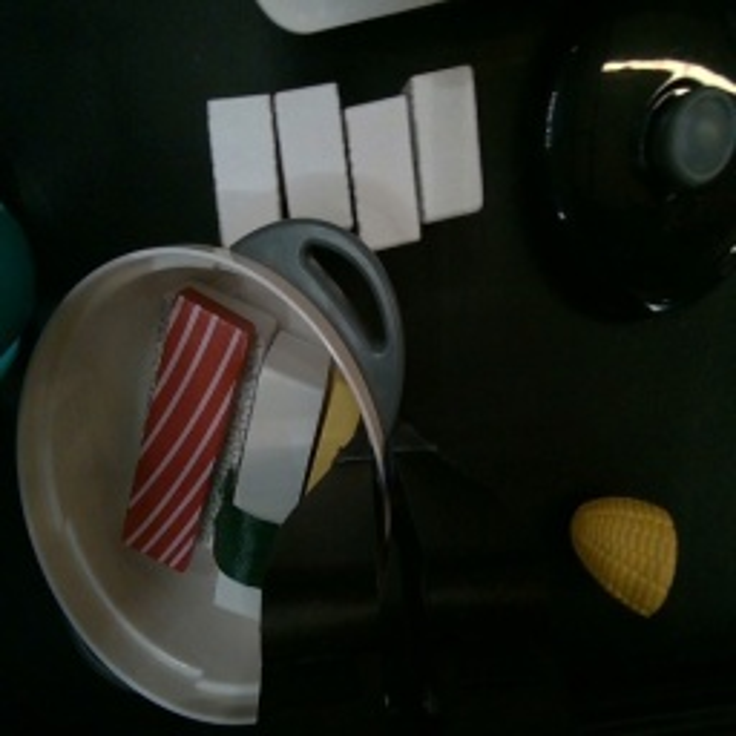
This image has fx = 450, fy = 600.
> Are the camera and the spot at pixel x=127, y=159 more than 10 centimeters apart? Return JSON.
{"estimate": true}
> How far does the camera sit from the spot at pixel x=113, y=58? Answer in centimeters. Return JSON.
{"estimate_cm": 17.6}
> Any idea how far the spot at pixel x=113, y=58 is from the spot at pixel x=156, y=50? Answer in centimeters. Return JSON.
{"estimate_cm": 1.7}
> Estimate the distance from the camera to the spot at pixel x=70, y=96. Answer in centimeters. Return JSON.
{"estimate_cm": 17.8}
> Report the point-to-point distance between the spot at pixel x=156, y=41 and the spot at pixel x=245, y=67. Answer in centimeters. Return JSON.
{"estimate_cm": 3.5}
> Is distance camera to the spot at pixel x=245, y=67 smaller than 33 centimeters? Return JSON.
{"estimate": true}
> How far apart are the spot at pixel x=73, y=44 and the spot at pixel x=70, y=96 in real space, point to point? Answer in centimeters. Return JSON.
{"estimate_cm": 1.4}
